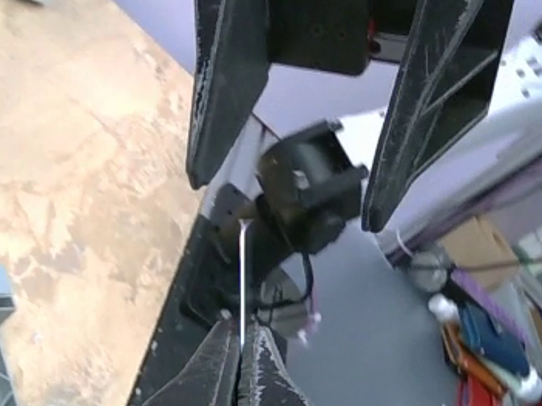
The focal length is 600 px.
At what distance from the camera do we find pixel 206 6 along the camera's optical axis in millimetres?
200

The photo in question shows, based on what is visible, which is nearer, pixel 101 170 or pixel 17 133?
pixel 17 133

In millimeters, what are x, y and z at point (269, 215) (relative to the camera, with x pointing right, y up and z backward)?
(-1, -11, -511)

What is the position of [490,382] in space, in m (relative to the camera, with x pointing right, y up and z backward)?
(0.287, -0.235, -0.770)

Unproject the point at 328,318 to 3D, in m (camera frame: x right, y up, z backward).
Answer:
(0.060, -0.122, -0.627)

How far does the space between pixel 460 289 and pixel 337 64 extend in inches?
26.64

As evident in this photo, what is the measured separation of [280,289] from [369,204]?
1.278ft

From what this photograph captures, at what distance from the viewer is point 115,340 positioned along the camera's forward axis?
40.4 centimetres

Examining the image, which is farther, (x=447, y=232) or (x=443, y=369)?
(x=447, y=232)

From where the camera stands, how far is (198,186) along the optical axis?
0.673ft

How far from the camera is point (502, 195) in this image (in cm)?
80.2

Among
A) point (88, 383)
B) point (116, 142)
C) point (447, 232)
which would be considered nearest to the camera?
point (88, 383)

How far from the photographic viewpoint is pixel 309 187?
0.47m

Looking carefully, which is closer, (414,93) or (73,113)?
(414,93)

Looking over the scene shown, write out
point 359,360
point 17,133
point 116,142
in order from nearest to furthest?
point 17,133, point 116,142, point 359,360

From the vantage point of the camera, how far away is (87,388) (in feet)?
1.20

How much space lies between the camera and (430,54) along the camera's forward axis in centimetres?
17.5

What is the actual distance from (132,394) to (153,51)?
1.460 ft

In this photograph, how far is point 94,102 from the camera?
1.835ft

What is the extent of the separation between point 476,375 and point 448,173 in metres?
0.27

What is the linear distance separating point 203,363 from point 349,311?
581 millimetres

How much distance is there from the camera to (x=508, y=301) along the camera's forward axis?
1087mm

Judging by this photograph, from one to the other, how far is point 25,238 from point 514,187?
63.1 cm
